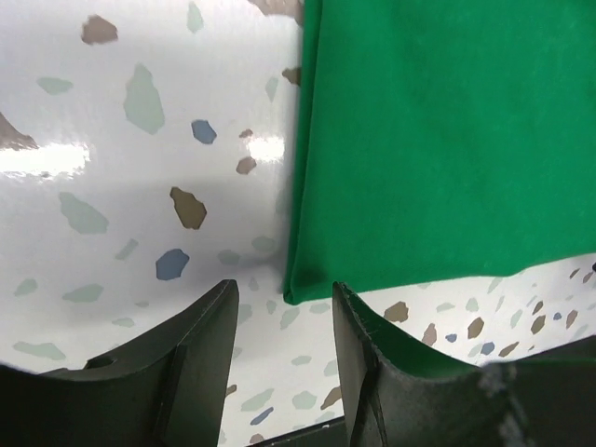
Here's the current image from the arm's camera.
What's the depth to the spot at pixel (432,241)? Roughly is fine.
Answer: 19 cm
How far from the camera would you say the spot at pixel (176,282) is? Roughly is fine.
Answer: 15 cm
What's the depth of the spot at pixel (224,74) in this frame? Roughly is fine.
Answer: 13 cm
